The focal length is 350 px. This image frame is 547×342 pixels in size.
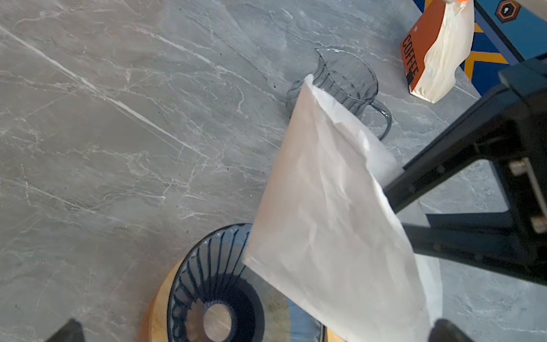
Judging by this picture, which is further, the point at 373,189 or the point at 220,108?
the point at 220,108

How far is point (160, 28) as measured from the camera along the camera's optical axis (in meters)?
0.469

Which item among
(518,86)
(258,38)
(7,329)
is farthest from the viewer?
(258,38)

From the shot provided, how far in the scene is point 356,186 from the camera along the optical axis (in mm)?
146

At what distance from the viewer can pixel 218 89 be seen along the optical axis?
1.524 ft

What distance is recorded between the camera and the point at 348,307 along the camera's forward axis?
16.9 centimetres

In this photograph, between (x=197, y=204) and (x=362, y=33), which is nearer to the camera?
(x=197, y=204)

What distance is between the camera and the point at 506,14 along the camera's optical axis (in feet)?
2.355

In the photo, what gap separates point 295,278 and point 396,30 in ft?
2.203

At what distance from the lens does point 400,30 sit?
720 mm

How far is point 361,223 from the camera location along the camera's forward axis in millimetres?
151

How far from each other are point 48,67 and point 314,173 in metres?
0.370

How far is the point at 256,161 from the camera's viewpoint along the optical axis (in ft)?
1.448

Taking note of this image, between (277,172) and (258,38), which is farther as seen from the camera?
(258,38)

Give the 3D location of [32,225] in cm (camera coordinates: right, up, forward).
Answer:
(-21.8, -4.5, 31.5)

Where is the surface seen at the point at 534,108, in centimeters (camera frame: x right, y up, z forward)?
(8.3, 1.9, 11.5)

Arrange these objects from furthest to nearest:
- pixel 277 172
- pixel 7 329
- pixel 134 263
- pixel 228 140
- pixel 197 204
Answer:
pixel 228 140 → pixel 197 204 → pixel 134 263 → pixel 7 329 → pixel 277 172

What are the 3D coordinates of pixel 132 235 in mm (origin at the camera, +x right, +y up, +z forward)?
(-139, -57, 346)

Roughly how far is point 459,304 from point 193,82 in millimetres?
433

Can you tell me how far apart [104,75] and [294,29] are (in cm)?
32.0

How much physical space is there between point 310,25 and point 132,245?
45.3 cm

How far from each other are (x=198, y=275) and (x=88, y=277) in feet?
0.495

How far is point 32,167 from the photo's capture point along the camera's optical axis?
0.334m
